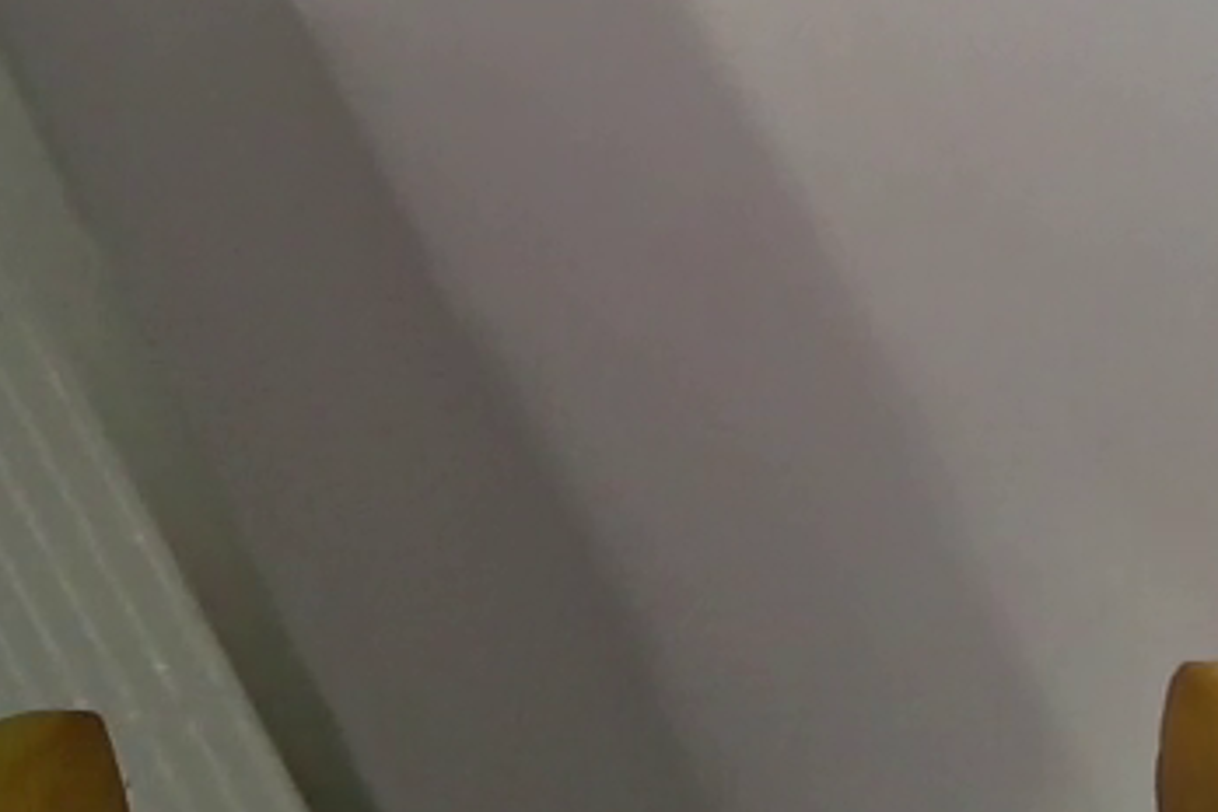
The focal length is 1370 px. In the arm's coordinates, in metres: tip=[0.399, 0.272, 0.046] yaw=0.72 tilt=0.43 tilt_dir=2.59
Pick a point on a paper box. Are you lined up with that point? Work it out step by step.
Paper box: at (491, 442)
Spot straight below the gripper: (650, 627)
Error right in the image ≈ -0.013 m
Error up in the image ≈ 0.017 m
Image right, in the arm's axes = (cos(yaw), sin(yaw)) = (cos(0.72), sin(0.72)) = (0.752, 0.659)
Image up, in the arm's axes = (-sin(yaw), cos(yaw)) = (-0.659, 0.752)
Move = error right × image right + error up × image up = -0.013 × (0.752, 0.659) + 0.017 × (-0.659, 0.752) = (-0.021, 0.004) m
Goal = tip + move = (0.399, 0.272) + (-0.021, 0.004) = (0.378, 0.276) m
Distance to move = √((-0.021)² + 0.004²) = 0.021 m
Lined up (within 0.02 m)? 0.021 ≥ 0.02, so no
